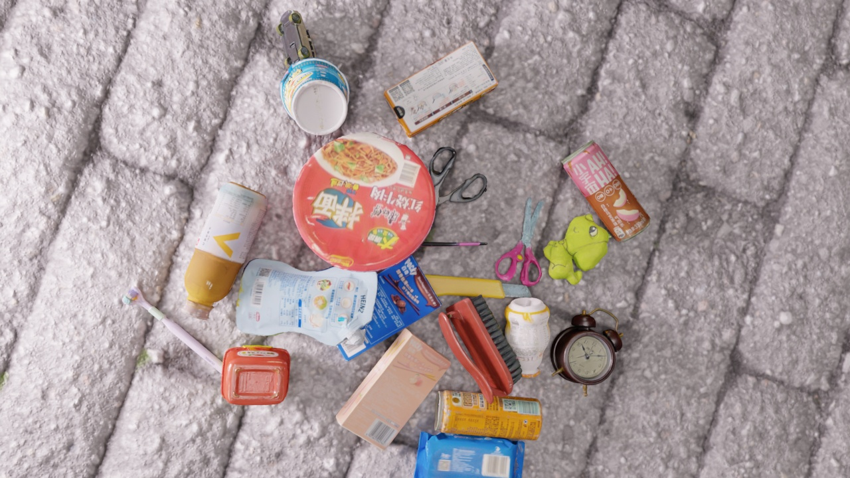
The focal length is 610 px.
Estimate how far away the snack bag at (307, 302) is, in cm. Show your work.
Edges: (238, 293), (374, 309)
Real size ≈ 18.8 cm
Size in pixels = √((374 − 238)² + (309 − 293)²) = 137 px
Distance = focal length × real size / size in pixels = 610 × 18.8 / 137 = 83.7 cm
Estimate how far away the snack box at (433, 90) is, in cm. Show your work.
Edges: (395, 115), (487, 62)
Real size ≈ 15.3 cm
Size in pixels = √((487 − 395)² + (115 − 62)²) = 106 px
Distance = focal length × real size / size in pixels = 610 × 15.3 / 106 = 88.0 cm
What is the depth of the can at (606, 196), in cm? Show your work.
Edges: (575, 150), (636, 235)
Real size ≈ 15.1 cm
Size in pixels = √((636 − 575)² + (235 − 150)²) = 105 px
Distance = focal length × real size / size in pixels = 610 × 15.1 / 105 = 87.7 cm
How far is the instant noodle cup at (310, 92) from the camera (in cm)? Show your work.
Edges: (315, 57), (315, 135)
Real size ≈ 10.5 cm
Size in pixels = 135 − 57 = 78 px
Distance = focal length × real size / size in pixels = 610 × 10.5 / 78 = 82.1 cm
